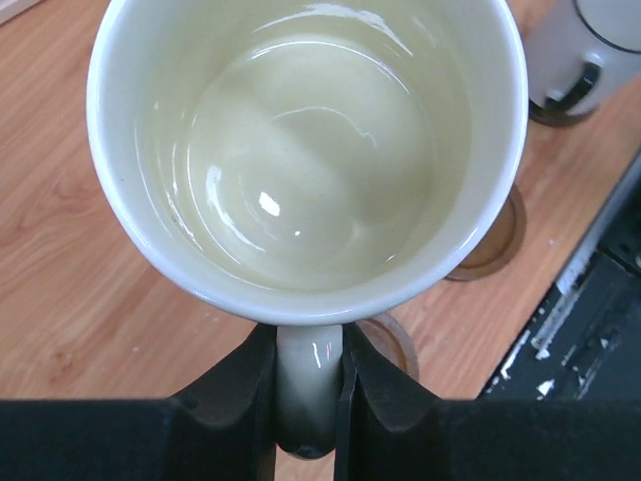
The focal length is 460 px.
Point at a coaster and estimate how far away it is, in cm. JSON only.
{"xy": [497, 248], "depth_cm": 37.9}
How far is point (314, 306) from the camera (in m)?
0.098
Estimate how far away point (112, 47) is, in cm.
8.9
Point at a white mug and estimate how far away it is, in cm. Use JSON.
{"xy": [600, 39], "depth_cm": 31.1}
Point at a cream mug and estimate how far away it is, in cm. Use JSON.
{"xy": [307, 127], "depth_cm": 13.7}
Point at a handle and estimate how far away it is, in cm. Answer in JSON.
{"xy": [310, 344], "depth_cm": 10.8}
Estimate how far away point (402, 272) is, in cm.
10.0
